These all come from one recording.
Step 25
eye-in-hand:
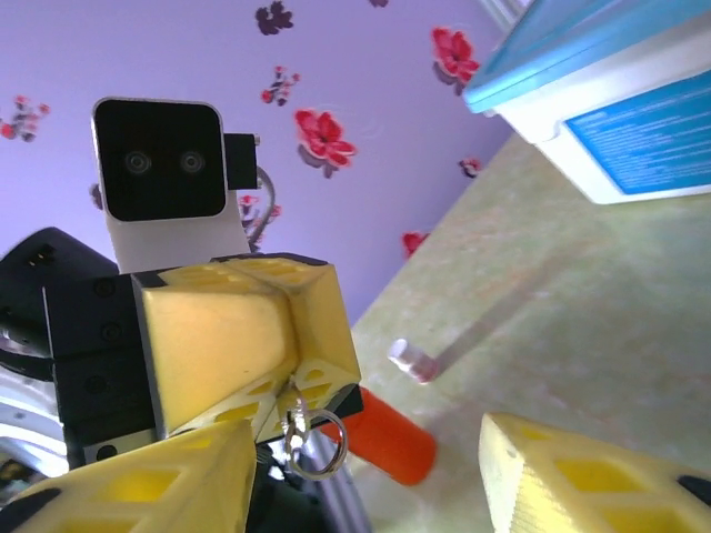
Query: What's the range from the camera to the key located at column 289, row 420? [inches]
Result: 4.2 inches
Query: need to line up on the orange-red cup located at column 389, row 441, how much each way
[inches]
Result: Right 0.9 inches and down 8.4 inches
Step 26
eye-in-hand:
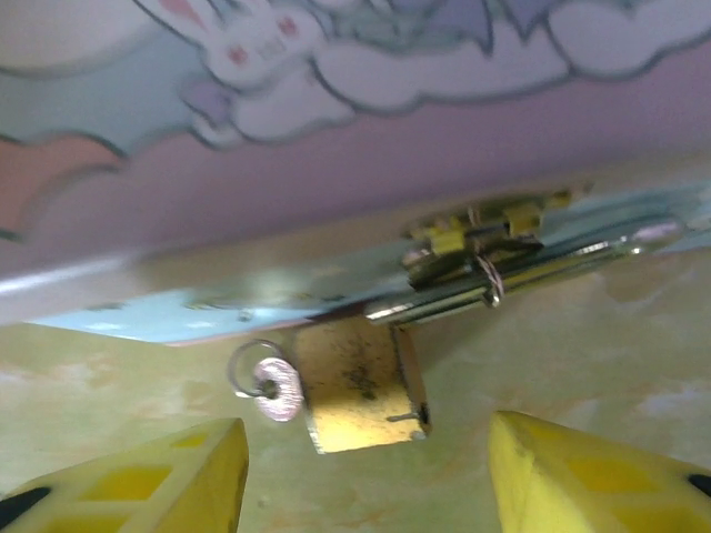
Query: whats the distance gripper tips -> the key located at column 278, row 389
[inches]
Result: 1.2 inches
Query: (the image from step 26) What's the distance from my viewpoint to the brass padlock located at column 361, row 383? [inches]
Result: 3.6 inches
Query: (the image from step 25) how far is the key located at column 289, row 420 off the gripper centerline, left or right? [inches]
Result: Left 0.7 inches
